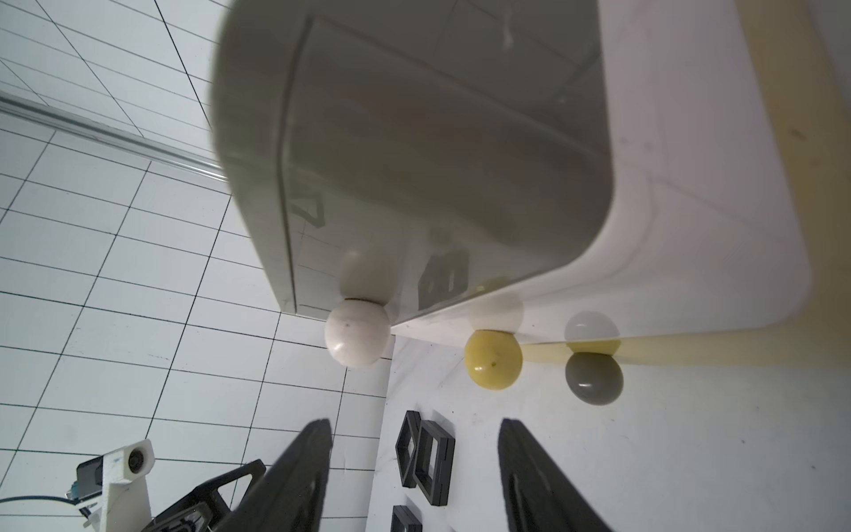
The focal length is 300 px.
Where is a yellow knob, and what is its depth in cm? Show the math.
Position in the image: (493, 359)
Edges: (464, 360), (523, 360)
Size in pixels = 523 − 464 = 59 px
True size ≈ 2.8 cm
Depth = focal length × true size / size in pixels = 300 × 2.8 / 59 = 14.2 cm
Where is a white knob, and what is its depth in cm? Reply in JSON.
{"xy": [357, 338], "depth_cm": 12.2}
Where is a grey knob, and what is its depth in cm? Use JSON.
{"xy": [594, 377], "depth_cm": 16.2}
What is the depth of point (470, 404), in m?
0.35
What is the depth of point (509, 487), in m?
0.09
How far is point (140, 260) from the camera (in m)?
0.60
